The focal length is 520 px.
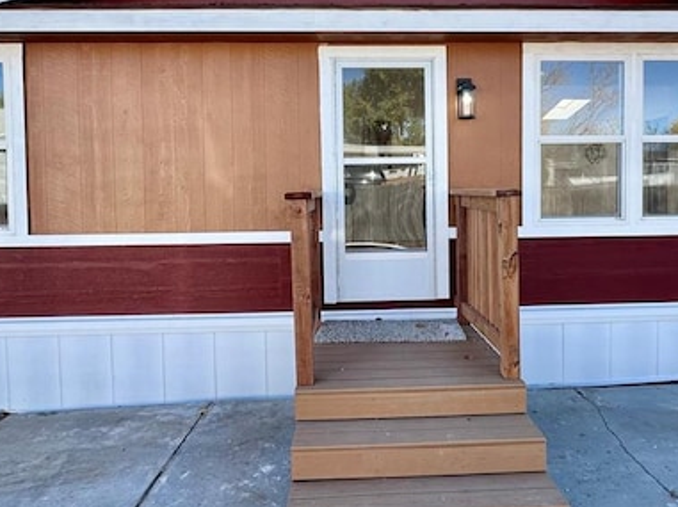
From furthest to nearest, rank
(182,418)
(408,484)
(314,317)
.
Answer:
(182,418) > (314,317) > (408,484)

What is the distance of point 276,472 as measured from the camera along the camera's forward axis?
314 cm

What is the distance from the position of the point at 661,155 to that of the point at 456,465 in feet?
9.98

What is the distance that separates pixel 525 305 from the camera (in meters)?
4.11

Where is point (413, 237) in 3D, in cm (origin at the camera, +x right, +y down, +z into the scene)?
(60, -14, 407)

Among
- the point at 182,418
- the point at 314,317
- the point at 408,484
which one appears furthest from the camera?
the point at 182,418

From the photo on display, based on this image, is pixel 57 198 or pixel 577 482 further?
pixel 57 198

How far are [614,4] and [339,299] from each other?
317 cm

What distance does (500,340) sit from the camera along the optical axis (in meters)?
2.83

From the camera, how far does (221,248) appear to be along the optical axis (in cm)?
409

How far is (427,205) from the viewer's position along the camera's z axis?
4006mm

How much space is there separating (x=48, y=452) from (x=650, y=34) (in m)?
5.03

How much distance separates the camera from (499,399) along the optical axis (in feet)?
9.10

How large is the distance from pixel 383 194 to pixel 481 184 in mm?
774

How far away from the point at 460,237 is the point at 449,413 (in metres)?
1.31

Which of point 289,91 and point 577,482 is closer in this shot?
point 577,482

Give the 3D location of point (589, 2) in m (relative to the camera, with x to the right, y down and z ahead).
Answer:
(2.01, -2.01, 3.82)

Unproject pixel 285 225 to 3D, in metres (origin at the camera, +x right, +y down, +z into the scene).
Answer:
(-0.41, -0.24, 4.06)

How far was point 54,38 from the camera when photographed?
149 inches

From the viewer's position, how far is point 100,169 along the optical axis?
4.01 metres

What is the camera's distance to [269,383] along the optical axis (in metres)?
4.20

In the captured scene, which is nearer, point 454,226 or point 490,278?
point 490,278

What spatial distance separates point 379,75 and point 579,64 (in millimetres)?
1584
